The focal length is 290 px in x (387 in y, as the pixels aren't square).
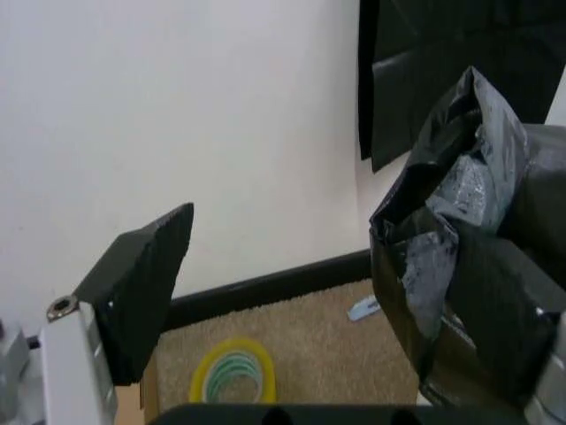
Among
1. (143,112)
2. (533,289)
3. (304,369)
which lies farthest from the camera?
(304,369)

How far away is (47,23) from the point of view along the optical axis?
30.9 cm

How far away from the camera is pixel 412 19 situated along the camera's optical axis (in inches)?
13.91

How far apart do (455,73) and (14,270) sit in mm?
673

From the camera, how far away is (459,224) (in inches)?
4.03

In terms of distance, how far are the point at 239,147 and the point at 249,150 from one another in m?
0.016

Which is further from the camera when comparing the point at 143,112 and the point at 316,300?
the point at 316,300

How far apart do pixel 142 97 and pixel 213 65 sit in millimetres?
94

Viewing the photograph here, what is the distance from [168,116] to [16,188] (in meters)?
0.211

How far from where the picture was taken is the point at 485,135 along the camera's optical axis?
123 millimetres

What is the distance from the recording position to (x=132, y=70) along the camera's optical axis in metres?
0.344

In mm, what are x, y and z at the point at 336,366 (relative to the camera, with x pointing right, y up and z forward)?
(84, -181, 461)

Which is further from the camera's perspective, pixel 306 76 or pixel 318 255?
pixel 318 255

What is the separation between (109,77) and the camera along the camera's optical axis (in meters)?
0.342

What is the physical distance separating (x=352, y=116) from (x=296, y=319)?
0.278 meters

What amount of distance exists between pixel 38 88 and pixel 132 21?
0.417 feet

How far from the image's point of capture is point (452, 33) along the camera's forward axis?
0.377 meters

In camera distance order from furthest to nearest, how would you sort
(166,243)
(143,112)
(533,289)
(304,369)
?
1. (304,369)
2. (143,112)
3. (166,243)
4. (533,289)

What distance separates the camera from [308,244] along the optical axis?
20.24 inches

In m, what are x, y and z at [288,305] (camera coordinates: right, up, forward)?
(0.009, -0.127, 0.537)

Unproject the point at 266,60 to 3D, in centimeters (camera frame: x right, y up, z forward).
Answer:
(-2.3, 15.1, 37.3)

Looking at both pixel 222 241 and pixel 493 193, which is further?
pixel 222 241

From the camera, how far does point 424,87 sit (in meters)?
0.402
